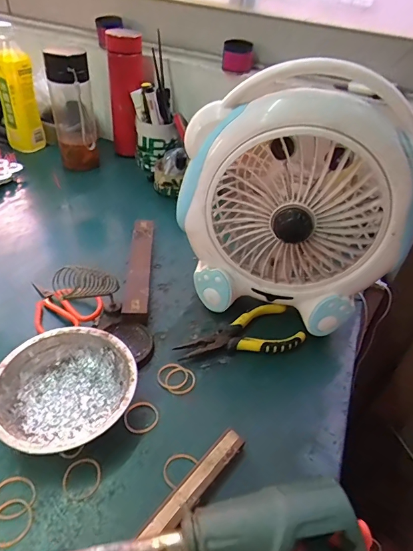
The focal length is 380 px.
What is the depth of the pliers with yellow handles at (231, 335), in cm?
44.9
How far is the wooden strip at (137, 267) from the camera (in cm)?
52.0
